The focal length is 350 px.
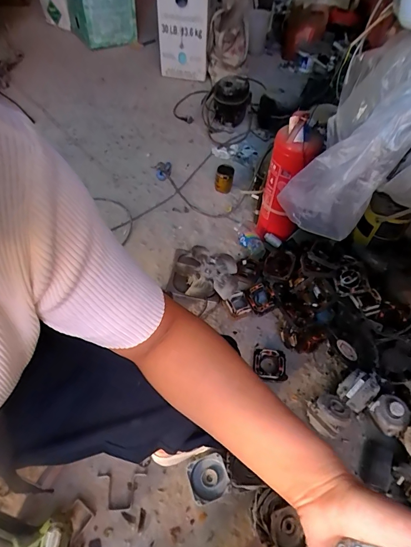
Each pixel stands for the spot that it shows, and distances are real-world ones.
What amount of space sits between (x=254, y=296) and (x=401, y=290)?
39.6cm

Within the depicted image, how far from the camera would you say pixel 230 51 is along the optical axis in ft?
5.096

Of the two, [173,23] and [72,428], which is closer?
[72,428]

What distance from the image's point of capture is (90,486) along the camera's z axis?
72.6 cm

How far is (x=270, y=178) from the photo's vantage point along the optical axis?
1012 millimetres

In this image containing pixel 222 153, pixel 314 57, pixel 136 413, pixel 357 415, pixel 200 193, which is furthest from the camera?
pixel 314 57

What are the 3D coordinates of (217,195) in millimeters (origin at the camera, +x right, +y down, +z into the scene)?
(44, -293, 1291)

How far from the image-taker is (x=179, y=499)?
732 mm

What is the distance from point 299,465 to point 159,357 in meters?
0.155

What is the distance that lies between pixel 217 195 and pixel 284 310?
565 mm

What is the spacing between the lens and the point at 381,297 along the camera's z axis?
0.928m

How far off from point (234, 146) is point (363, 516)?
4.762 ft

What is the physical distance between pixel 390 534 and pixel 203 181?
1.206 meters

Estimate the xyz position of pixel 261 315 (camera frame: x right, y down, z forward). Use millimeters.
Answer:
(154, 117, 959)

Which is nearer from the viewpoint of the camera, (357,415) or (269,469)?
(269,469)

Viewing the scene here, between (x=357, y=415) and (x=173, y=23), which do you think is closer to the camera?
(x=357, y=415)

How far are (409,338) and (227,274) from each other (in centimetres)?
48.0

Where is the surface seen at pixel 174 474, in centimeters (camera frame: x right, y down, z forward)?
(-6.7, 43.7, 75.4)

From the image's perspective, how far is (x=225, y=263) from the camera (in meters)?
1.019

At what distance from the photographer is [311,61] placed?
1.784 metres

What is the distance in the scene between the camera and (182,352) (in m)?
0.338

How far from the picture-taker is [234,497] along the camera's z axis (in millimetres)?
737

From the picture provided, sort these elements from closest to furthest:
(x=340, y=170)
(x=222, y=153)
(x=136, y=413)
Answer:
(x=136, y=413), (x=340, y=170), (x=222, y=153)
